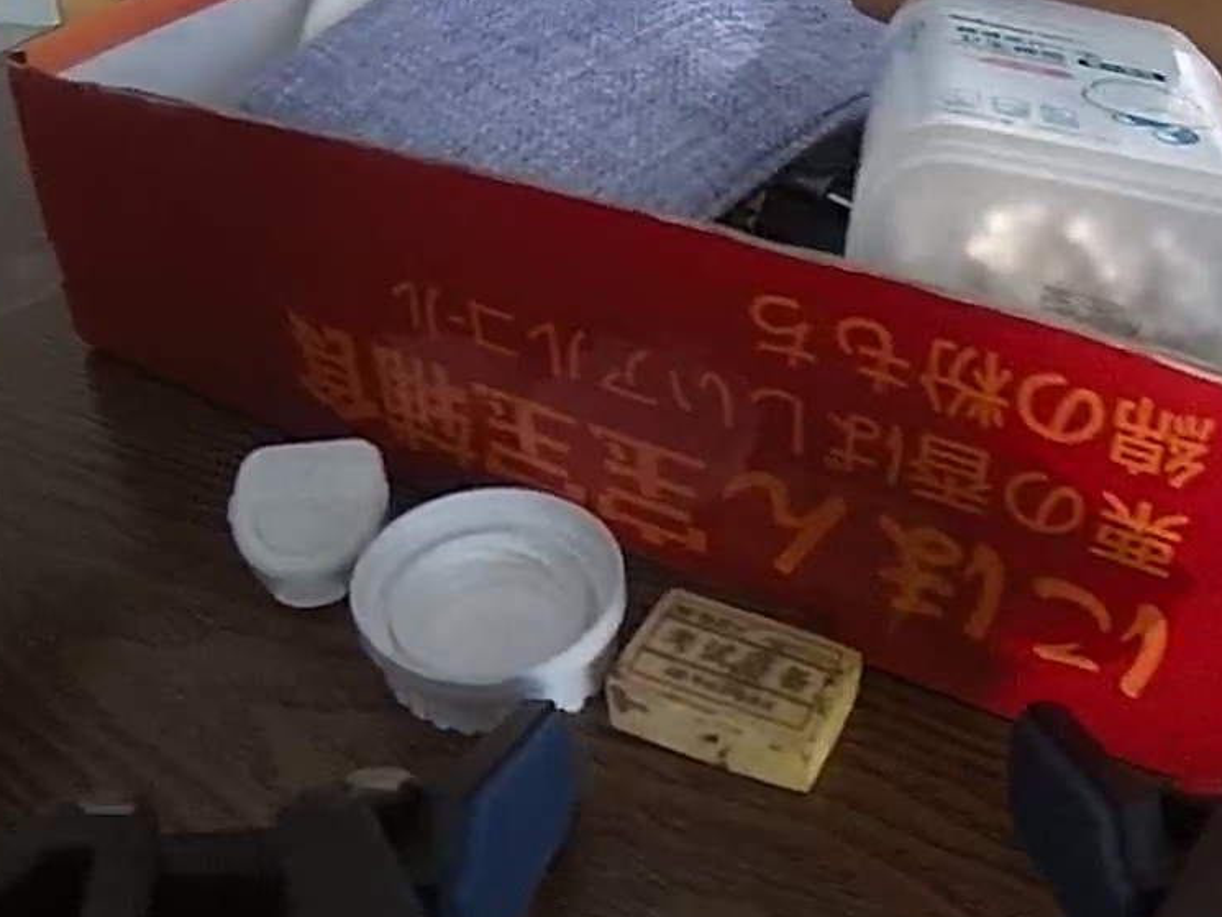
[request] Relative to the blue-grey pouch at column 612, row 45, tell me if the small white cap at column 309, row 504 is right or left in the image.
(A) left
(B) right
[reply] A
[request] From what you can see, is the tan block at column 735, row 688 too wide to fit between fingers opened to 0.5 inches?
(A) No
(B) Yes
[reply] B
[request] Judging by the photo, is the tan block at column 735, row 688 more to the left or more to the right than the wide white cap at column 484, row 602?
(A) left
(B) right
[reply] B
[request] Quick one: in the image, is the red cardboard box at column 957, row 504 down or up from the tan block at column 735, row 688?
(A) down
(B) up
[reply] B
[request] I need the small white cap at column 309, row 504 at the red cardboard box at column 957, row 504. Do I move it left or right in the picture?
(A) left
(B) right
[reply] B
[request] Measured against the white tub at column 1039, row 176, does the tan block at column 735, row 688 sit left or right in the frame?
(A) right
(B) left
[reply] B
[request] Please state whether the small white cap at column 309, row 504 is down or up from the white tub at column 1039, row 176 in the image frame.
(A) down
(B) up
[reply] A
